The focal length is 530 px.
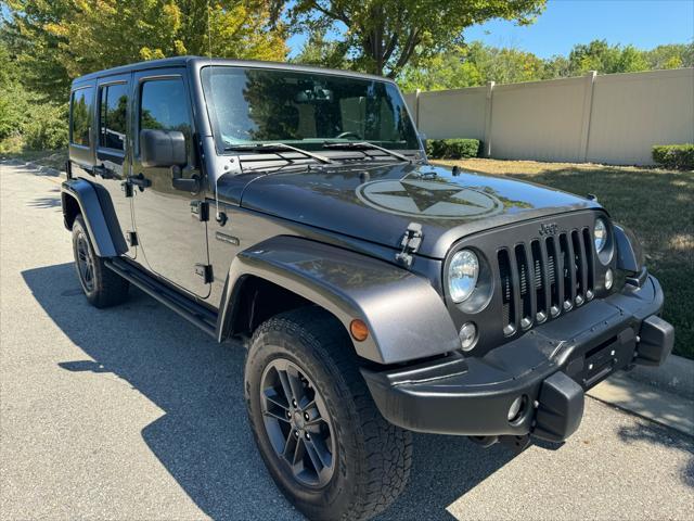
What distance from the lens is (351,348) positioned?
2.03 m

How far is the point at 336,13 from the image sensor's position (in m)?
13.9

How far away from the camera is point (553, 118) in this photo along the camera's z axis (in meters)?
16.8

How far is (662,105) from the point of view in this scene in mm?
14297

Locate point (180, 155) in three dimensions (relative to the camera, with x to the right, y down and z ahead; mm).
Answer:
(-874, -549, 2783)

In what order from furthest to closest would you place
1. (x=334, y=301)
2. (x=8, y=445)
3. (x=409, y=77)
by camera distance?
(x=409, y=77) → (x=8, y=445) → (x=334, y=301)

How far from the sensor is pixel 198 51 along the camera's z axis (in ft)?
36.1

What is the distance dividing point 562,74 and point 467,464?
65808mm

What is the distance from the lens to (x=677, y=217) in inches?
269

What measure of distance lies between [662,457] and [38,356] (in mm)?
4087

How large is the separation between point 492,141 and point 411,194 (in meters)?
17.7

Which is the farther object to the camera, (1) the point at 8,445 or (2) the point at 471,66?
(2) the point at 471,66

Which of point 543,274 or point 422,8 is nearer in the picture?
point 543,274

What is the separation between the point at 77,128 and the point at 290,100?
2.94m

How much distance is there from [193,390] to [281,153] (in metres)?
1.61

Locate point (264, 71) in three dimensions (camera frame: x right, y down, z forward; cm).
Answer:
(-49, -111, 310)

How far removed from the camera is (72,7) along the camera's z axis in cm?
1287

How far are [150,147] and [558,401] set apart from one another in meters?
2.19

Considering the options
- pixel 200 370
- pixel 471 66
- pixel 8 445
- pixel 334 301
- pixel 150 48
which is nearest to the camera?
pixel 334 301

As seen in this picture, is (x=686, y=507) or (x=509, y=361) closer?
(x=509, y=361)

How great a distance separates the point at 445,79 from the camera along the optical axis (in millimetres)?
46406

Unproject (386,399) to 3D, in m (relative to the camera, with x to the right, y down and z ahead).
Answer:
(0.13, 0.46, 1.76)

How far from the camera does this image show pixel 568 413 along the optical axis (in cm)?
185
